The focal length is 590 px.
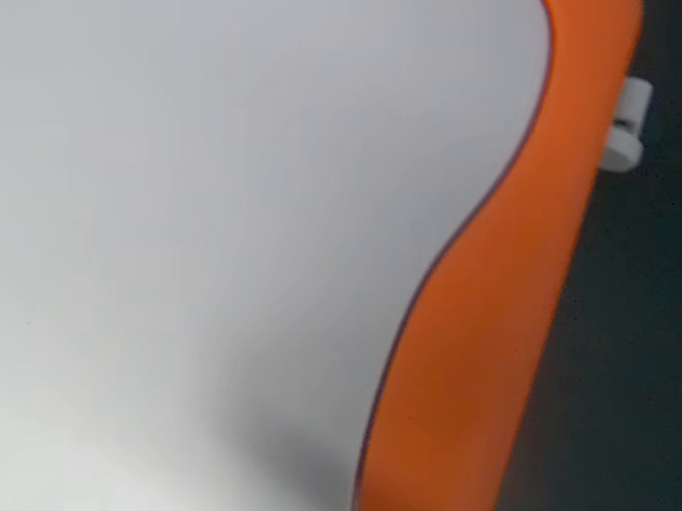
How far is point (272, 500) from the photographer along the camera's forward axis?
131mm

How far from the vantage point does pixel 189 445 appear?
0.131 meters

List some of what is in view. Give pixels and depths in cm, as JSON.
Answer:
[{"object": "blue lid", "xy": [182, 198], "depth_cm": 13.5}]

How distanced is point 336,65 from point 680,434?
0.233 m

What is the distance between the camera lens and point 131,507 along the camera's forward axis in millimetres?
130

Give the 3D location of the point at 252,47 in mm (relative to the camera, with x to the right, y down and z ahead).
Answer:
(-21, -45, 136)

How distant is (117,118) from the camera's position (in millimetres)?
136

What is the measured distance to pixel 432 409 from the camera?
0.429 ft

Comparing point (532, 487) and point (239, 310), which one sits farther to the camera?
point (532, 487)

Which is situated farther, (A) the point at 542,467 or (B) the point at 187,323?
(A) the point at 542,467

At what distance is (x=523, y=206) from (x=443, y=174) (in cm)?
1.7

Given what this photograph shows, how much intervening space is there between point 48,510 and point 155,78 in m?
0.100

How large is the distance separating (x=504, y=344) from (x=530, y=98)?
0.157 feet

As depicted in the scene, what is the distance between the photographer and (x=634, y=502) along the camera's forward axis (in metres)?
0.284

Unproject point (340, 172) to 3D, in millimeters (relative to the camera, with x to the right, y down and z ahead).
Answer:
(-1, -17, 134)

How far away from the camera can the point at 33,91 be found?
13.6 cm

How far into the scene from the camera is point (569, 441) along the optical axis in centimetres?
28.5
